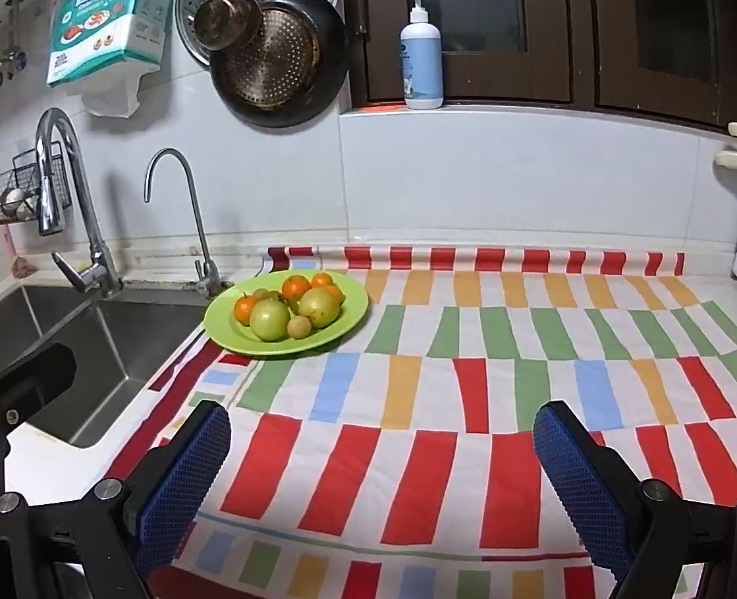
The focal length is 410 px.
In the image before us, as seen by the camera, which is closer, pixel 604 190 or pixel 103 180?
pixel 604 190

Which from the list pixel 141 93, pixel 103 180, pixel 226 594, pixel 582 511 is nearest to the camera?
pixel 582 511

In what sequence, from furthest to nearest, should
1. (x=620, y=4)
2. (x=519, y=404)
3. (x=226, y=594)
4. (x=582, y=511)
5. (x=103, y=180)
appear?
(x=103, y=180), (x=620, y=4), (x=519, y=404), (x=226, y=594), (x=582, y=511)

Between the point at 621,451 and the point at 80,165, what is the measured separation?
2.916 ft

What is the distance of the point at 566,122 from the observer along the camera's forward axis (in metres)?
0.497

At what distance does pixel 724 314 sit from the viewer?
404 millimetres

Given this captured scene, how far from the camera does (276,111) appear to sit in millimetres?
540

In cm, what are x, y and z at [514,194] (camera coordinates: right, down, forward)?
(21.9, -15.7, 56.9)

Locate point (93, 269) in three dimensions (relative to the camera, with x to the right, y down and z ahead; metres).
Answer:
(-0.526, -0.053, 0.645)

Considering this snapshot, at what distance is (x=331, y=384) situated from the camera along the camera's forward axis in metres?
0.410

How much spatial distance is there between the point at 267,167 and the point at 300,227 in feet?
0.379

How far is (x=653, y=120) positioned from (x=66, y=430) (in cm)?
95.2

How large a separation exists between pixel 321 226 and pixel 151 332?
1.068 ft

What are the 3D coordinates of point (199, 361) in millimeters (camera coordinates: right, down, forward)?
(-203, 75, 457)

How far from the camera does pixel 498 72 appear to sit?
0.541 metres

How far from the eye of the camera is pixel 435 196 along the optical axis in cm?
59.5

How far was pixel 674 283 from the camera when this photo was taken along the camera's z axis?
0.518 metres

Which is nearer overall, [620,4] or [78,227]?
[620,4]

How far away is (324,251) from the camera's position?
64.6 cm

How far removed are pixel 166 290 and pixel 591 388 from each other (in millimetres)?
689

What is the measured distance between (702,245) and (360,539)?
69.5cm

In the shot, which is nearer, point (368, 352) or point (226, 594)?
point (226, 594)

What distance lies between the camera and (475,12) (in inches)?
19.92
